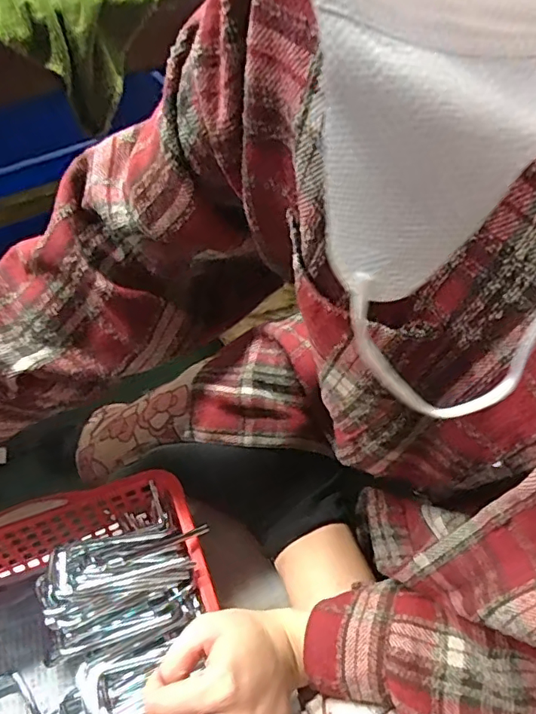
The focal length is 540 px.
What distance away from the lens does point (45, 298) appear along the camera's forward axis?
0.373 meters

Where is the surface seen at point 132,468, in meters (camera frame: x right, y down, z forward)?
(-0.134, 0.112, 0.520)

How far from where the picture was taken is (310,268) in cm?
28.0

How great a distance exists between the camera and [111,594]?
0.401m

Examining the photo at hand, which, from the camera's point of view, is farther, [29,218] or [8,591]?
[29,218]

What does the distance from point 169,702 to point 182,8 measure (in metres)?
0.493

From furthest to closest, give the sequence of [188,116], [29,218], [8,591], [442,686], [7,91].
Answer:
[29,218]
[8,591]
[7,91]
[442,686]
[188,116]

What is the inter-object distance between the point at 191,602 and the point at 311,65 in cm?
38.7

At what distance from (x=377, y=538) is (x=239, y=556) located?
0.152 m

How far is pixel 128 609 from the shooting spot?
1.318ft

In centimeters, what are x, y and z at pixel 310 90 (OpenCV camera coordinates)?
(1.7, -10.6, 22.8)

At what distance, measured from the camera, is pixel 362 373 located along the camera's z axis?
30.7 centimetres

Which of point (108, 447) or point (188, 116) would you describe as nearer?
point (188, 116)

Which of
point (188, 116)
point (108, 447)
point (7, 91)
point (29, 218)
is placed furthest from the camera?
point (29, 218)

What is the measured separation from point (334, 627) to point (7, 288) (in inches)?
13.04

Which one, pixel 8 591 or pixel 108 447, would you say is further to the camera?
pixel 108 447

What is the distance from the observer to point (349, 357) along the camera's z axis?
0.994 ft

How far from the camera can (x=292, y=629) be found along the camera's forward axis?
0.385m

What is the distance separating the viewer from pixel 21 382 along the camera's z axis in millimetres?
361

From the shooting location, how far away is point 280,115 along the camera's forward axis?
253mm

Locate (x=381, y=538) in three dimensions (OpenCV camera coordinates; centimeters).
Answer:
(9.0, 14.6, 42.2)

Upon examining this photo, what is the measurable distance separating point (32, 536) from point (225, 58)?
0.401m
